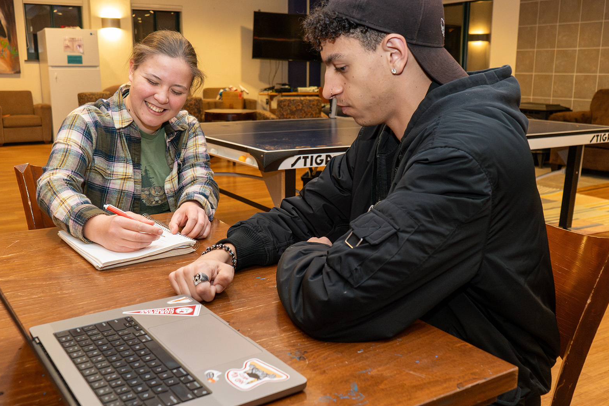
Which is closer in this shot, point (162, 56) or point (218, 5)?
point (162, 56)

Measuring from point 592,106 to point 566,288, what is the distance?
6.60 m

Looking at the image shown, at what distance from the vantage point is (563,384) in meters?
0.97

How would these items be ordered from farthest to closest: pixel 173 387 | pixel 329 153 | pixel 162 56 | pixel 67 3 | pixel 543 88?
1. pixel 67 3
2. pixel 543 88
3. pixel 329 153
4. pixel 162 56
5. pixel 173 387

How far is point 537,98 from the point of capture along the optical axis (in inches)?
307

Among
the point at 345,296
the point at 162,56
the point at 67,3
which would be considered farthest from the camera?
the point at 67,3

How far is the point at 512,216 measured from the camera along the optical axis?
847mm

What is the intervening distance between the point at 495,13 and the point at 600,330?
22.3 feet

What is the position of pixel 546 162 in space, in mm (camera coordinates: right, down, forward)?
(2969, -497, 6829)

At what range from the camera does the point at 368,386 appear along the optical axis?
0.66 m

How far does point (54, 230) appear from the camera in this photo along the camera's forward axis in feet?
4.46

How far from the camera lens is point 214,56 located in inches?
412

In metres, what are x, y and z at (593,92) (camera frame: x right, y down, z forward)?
(3.69, -1.42, 7.13)

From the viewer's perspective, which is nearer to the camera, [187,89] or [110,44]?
[187,89]

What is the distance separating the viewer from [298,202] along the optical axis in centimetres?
132

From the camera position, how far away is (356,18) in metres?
0.95

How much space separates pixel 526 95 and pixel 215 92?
5.44 metres

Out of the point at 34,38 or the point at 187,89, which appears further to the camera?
the point at 34,38

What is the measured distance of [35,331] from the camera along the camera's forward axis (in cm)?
76

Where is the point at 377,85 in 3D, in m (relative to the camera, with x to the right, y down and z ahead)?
(0.13, -0.22, 1.03)

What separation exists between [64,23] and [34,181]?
8799 mm

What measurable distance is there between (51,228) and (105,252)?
321mm

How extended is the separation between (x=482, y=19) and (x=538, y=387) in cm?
865
